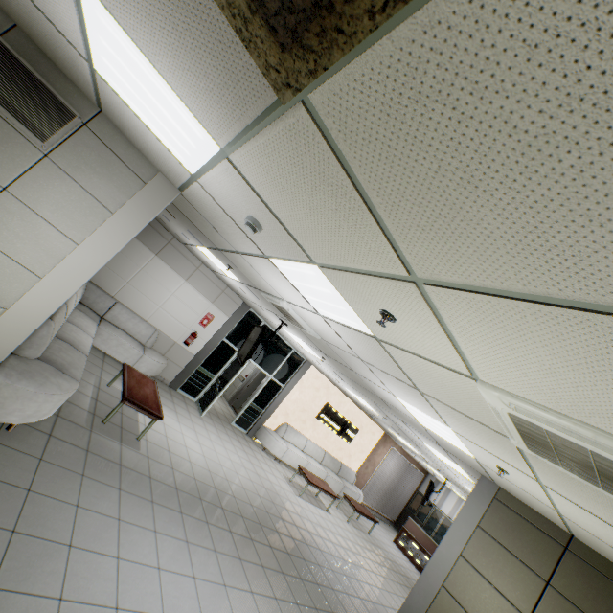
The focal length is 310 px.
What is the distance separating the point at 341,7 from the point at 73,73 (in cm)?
329

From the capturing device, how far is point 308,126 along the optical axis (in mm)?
1213

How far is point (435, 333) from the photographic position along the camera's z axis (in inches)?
76.8

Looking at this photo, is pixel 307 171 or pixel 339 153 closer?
pixel 339 153

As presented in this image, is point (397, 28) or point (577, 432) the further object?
point (577, 432)

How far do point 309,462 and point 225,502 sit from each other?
602 centimetres

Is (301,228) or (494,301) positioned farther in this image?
(301,228)

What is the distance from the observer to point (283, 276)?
3.46 metres

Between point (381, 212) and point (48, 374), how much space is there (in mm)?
4384

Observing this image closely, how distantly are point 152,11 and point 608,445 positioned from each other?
2.91 meters

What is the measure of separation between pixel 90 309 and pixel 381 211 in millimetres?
8205

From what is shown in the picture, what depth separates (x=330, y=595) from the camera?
218 inches

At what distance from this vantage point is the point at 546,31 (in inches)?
22.4

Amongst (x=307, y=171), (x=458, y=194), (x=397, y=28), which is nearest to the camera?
(x=397, y=28)

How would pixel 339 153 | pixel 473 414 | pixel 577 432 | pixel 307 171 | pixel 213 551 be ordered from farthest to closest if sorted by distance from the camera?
pixel 213 551 → pixel 473 414 → pixel 577 432 → pixel 307 171 → pixel 339 153

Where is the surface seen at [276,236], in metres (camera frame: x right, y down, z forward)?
(-0.25, -0.58, 2.53)

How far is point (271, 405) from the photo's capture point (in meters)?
10.8

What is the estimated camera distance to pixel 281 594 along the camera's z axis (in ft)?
14.8

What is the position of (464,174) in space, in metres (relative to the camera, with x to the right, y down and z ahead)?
(0.47, -0.40, 0.92)

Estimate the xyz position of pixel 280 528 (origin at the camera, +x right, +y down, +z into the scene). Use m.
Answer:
(-0.54, 4.59, 6.34)

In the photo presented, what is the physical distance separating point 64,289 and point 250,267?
213cm

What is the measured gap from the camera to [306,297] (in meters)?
3.51

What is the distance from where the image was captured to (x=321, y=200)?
62.8 inches
